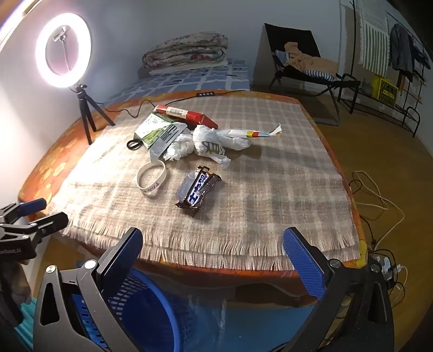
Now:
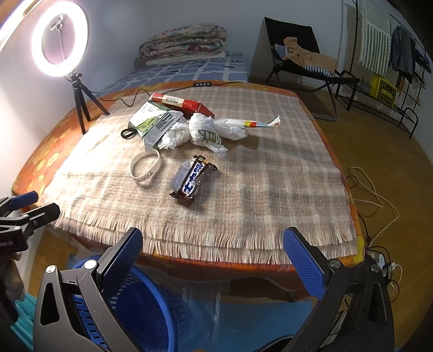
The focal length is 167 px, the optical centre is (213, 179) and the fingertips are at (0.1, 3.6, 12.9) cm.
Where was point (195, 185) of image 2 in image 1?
[200, 195]
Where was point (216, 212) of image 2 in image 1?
[220, 220]
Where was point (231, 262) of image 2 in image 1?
[235, 269]
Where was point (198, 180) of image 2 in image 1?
[203, 190]
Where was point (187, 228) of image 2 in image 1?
[192, 237]
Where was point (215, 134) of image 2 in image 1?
[218, 145]
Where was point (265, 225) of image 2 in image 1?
[268, 232]
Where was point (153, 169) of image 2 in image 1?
[159, 180]
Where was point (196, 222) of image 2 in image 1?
[201, 231]
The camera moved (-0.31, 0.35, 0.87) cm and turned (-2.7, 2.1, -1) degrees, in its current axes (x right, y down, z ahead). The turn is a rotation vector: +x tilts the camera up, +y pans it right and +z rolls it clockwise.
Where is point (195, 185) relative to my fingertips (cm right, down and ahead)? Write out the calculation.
Match in image 1: (200, 195)
Lens distortion: small
Without the rotation = (200, 195) rotated by (2.7, -2.1, 1) degrees = (194, 187)
Shift in y = 187 − 185 = 2 px, too small to triangulate
Depth by eye ≈ 24.0 cm
Right of the camera = (x − centre x) × depth / focal length = (195 − 213) × 24.0 / 167 = -2.6 cm
Down from the camera = (y − centre y) × depth / focal length = (185 − 179) × 24.0 / 167 = 0.9 cm
Offset = (right, down, depth) − fingertips = (-2.6, 0.9, 24.0) − (0.1, 3.6, 12.9) = (-2.7, -2.7, 11.1) cm
Between the fingers? no
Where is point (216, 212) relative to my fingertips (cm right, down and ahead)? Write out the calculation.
Match in image 1: (220, 220)
Lens distortion: small
Without the rotation = (220, 220) rotated by (2.7, -2.1, 1) degrees = (213, 212)
Shift in x = 213 − 216 = -3 px, too small to triangulate
Depth by eye ≈ 22.7 cm
Right of the camera = (x − centre x) × depth / focal length = (216 − 213) × 22.7 / 167 = 0.4 cm
Down from the camera = (y − centre y) × depth / focal length = (212 − 179) × 22.7 / 167 = 4.5 cm
Offset = (right, down, depth) − fingertips = (0.4, 4.5, 22.7) − (0.1, 3.6, 12.9) = (0.3, 0.9, 9.8) cm
Between the fingers? no
